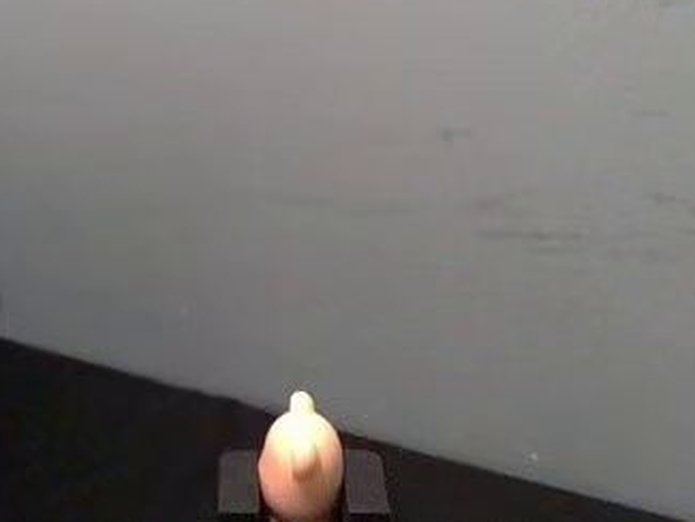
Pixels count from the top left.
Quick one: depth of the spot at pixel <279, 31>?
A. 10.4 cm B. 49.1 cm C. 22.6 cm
B
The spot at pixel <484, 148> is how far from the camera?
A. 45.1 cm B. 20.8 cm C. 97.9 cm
A
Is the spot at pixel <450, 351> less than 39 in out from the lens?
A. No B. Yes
B
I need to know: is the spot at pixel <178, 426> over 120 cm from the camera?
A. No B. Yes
A
